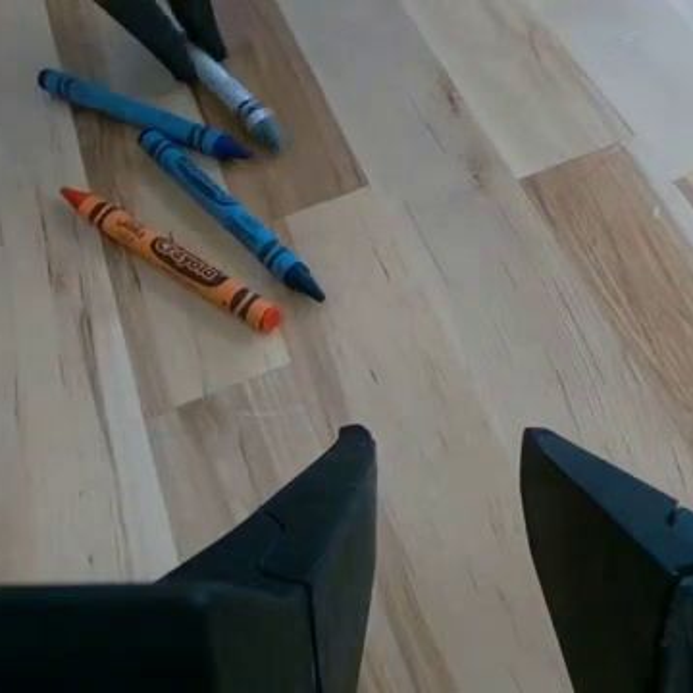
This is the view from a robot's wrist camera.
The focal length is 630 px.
With the gripper as reference, the blue crayon located at <239, 222> sits to the left.
Along the gripper's pointing direction, the blue crayon located at <239, 222> lies ahead of the fingertips by 9.9 centimeters.
In the gripper frame, the vertical correction needed to align with the blue crayon located at <239, 222> is 2.4 centimeters up.
